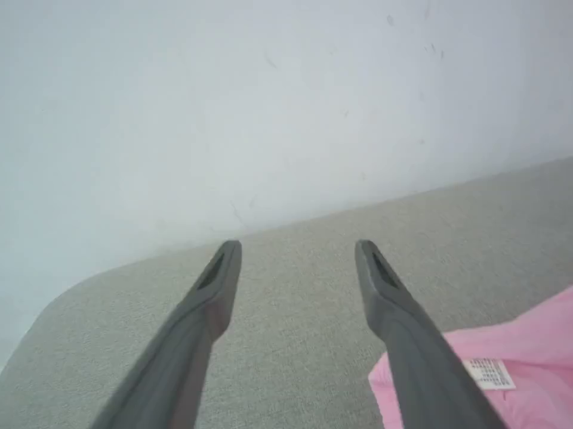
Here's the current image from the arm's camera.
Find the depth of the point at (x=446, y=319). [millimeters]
~259 mm
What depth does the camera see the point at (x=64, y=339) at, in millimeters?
~351 mm
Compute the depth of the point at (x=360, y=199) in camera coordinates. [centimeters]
~60.0 cm
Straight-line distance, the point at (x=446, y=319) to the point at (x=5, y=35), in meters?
~0.619 m
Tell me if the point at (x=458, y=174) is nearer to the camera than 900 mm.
Yes
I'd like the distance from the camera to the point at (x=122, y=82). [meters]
~0.426 m
